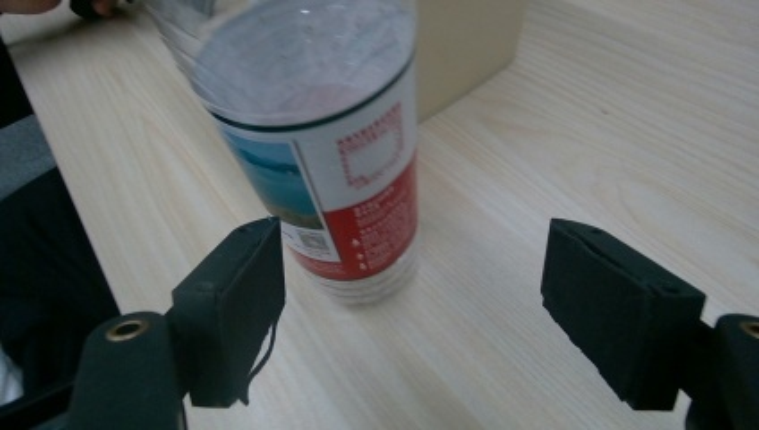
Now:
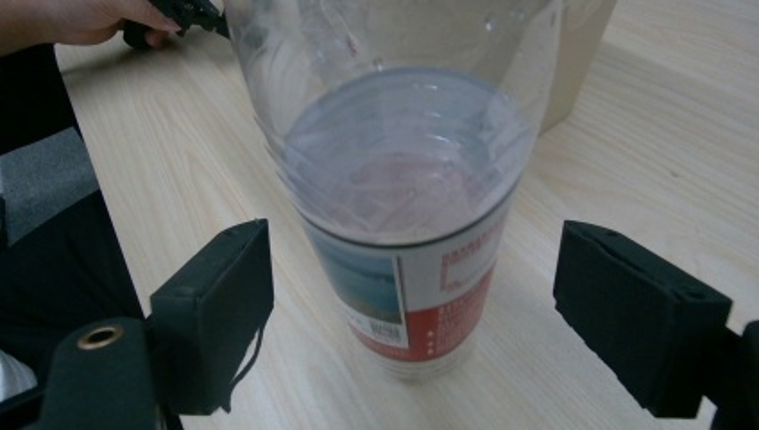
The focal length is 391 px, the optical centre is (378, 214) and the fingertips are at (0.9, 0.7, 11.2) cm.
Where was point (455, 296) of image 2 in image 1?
[367, 196]
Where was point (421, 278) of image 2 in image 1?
[324, 168]
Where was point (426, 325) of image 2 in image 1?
[348, 230]
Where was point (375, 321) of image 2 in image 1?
[301, 231]
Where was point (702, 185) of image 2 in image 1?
[628, 120]
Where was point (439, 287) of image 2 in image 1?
[346, 181]
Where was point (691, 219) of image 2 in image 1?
[617, 150]
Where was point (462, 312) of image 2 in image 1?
[383, 219]
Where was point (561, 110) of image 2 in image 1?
[500, 56]
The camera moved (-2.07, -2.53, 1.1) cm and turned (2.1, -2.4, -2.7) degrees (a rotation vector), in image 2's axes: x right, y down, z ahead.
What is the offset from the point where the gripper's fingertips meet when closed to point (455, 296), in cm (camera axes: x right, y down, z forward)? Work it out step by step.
Same point in image 1: (367, 196)
Lens distortion: small
With the camera's turn undone = (367, 196) rotated by (-2.1, 2.4, 2.7) degrees = (384, 210)
Parallax in y = 210 - 296 = -86 px
Pixels from centre = 210 - 214 = -4 px
Depth = (focal length * move down - pixels from centre * move ahead) / parallax = (391 * (-2.53) - (-4) * 1.1) / (-86) = (-989.23 - (-4.4)) / (-86) = -984.83 / (-86) = 11.5 cm
Right of the camera = (x - centre x) * depth / focal length = (455 - 378) * 11.5 / 391 = 2.3 cm
Down from the camera = (y - centre y) * depth / focal length = (296 - 214) * 11.5 / 391 = 2.4 cm
From the fingertips = (right, down, depth) - fingertips = (2.3, 2.4, 11.5) - (0.9, 0.7, 11.2) = (1.4, 1.7, 0.3) cm
Between the fingers? maybe
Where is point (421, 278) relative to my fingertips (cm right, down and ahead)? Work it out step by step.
Same point in image 1: (324, 168)
Lens distortion: small
With the camera's turn undone = (324, 168) rotated by (-2.1, 2.4, 2.7) degrees = (343, 181)
Parallax in y = 181 - 278 = -97 px
Pixels from centre = 181 - 214 = -33 px
Depth = (focal length * move down - pixels from centre * move ahead) / parallax = (391 * (-2.53) - (-33) * 1.1) / (-97) = (-989.23 - (-36.3)) / (-97) = -952.93 / (-97) = 9.8 cm
Right of the camera = (x - centre x) * depth / focal length = (421 - 378) * 9.8 / 391 = 1.1 cm
Down from the camera = (y - centre y) * depth / focal length = (278 - 214) * 9.8 / 391 = 1.6 cm
From the fingertips = (right, down, depth) - fingertips = (1.1, 1.6, 9.8) - (0.9, 0.7, 11.2) = (0.2, 0.9, -1.4) cm
Between the fingers? yes
